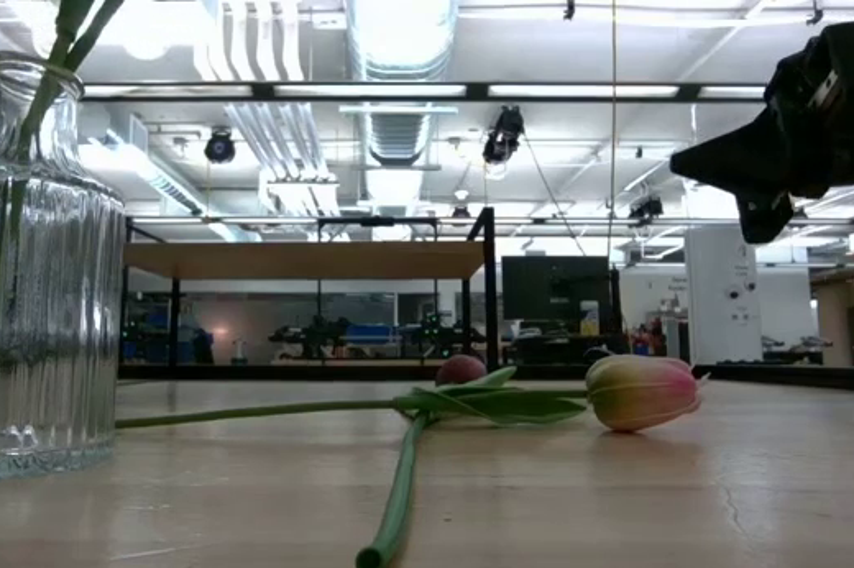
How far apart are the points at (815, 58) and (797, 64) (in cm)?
5.7
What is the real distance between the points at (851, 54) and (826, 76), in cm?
8.6
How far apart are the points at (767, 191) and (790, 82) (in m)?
0.094
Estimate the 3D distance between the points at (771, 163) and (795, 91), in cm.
8.9
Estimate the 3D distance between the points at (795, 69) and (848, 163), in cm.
9.2
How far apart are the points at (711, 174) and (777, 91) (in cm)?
10.1
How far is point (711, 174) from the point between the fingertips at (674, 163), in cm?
2.8
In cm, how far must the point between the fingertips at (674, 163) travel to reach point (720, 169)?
3.3
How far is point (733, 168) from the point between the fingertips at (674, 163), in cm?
4.1
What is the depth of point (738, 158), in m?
0.393
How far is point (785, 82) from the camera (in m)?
0.422
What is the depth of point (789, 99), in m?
0.425
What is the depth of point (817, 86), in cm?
39.2
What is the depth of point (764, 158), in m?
0.383
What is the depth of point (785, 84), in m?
0.423
